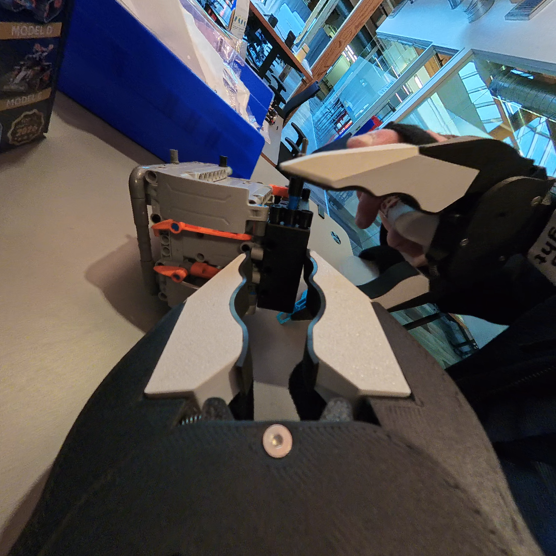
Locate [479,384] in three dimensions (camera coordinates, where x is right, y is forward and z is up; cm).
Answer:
(23.2, 27.1, -12.3)

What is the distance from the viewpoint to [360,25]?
9.171 feet

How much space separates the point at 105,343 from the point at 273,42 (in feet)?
8.937

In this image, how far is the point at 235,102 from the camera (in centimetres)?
26.2

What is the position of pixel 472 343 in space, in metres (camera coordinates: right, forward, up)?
(3.002, 3.633, -1.017)

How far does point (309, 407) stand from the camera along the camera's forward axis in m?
0.230

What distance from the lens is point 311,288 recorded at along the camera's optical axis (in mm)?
104

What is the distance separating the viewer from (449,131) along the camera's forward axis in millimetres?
3674

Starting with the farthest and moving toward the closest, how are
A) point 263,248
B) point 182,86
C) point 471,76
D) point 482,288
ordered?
point 471,76 > point 482,288 > point 182,86 > point 263,248

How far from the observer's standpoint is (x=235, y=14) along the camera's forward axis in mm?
1405

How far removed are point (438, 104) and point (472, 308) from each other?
4633 millimetres

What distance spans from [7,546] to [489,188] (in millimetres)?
279

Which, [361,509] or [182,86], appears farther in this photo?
[182,86]

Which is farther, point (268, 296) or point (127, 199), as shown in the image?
point (127, 199)

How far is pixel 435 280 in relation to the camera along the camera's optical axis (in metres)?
0.167

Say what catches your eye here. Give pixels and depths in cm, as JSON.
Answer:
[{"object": "brick-built assembly", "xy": [207, 227], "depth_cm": 13.0}, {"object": "beige counter", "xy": [58, 239], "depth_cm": 16.6}]

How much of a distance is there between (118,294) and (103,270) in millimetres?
22

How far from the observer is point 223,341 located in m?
0.076
